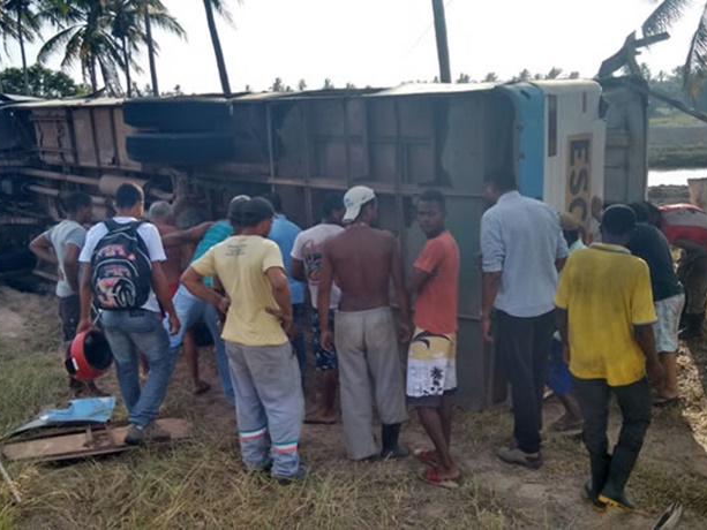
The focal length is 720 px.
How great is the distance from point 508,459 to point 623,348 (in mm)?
1274

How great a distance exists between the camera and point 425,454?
15.7 feet

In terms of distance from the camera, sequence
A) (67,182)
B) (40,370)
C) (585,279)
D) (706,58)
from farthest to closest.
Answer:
1. (706,58)
2. (67,182)
3. (40,370)
4. (585,279)

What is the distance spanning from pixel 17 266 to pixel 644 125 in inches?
372

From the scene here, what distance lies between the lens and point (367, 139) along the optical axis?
20.1 feet

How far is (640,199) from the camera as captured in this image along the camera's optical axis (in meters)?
7.76

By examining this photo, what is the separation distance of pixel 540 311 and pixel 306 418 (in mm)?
2103

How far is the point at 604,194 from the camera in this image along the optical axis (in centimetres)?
780

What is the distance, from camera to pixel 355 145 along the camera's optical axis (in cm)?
636

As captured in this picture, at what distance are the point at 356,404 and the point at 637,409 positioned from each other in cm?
176

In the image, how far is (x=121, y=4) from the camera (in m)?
30.1

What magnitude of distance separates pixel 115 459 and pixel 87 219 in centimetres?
232

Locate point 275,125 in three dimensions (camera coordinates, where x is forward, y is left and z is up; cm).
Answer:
(699, 76, 136)

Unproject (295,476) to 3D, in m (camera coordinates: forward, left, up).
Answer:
(4.56, 0.36, -1.34)

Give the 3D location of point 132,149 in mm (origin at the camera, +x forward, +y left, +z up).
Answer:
(7640, 2344, 1227)

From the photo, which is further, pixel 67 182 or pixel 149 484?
pixel 67 182

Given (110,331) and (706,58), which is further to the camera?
(706,58)

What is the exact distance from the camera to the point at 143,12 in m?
29.3

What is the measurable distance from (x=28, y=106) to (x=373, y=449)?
902cm

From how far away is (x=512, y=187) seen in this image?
4.79 meters

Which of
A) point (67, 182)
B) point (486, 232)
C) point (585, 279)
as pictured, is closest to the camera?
point (585, 279)

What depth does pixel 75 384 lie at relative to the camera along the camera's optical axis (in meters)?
6.25

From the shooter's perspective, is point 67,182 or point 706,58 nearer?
point 67,182
